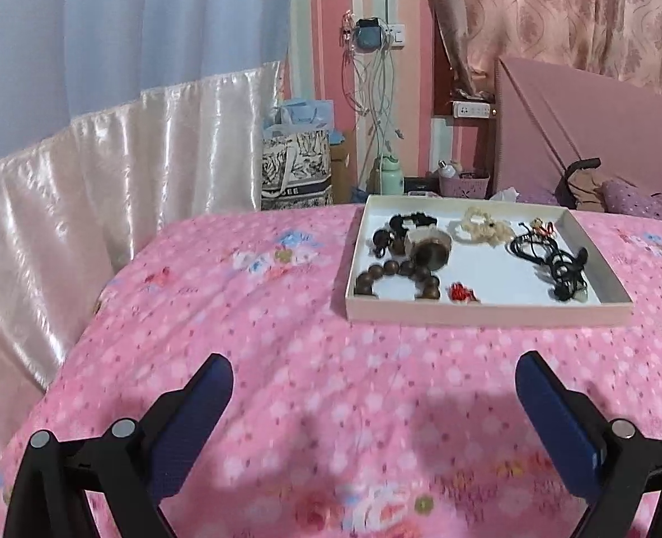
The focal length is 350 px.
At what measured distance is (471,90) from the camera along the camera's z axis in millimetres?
1099

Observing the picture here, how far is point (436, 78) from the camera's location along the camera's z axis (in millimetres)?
1094

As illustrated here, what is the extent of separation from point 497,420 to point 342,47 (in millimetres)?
1240

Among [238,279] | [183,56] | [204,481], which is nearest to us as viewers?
[204,481]

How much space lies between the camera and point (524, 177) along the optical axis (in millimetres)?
1118

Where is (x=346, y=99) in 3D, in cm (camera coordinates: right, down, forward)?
(4.6, -62.9, 118.3)

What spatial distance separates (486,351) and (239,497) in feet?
0.833

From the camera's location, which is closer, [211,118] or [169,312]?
[169,312]

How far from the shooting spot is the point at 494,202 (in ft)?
1.586

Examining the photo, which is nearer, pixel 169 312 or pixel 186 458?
pixel 186 458

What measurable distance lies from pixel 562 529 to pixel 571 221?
44.2 centimetres

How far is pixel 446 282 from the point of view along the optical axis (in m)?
0.392

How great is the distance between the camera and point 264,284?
0.398 metres

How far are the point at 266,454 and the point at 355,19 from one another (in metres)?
1.279

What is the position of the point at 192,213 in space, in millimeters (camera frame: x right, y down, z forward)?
(-295, -114, 685)

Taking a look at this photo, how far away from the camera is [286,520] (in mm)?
194

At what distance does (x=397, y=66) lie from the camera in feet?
3.558

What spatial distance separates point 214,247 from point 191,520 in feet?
1.215

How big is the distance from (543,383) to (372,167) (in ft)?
4.334

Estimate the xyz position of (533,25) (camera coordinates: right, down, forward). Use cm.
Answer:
(73.0, -92.5, 89.4)

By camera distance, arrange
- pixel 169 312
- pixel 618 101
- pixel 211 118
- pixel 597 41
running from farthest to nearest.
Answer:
pixel 618 101 → pixel 597 41 → pixel 211 118 → pixel 169 312

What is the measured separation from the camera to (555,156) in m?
1.066

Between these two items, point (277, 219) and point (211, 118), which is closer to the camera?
point (277, 219)
